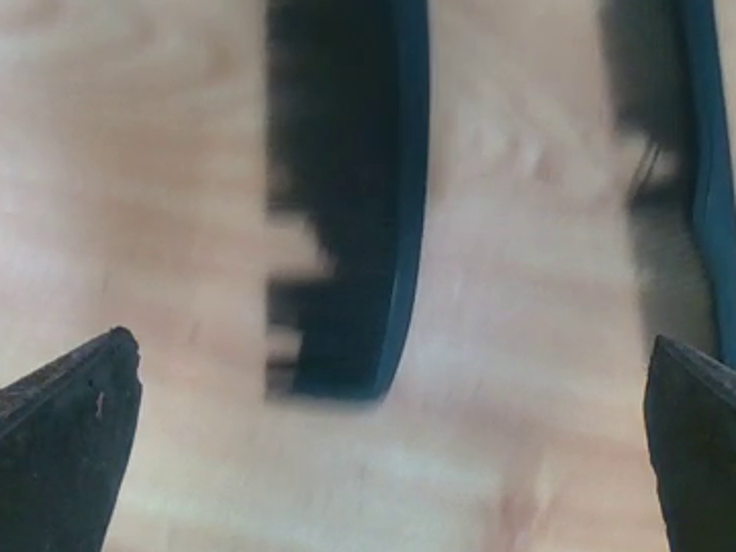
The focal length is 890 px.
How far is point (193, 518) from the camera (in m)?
0.218
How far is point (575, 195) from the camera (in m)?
0.213
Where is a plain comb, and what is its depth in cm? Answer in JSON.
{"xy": [346, 5], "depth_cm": 18.9}
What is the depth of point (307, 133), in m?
0.195
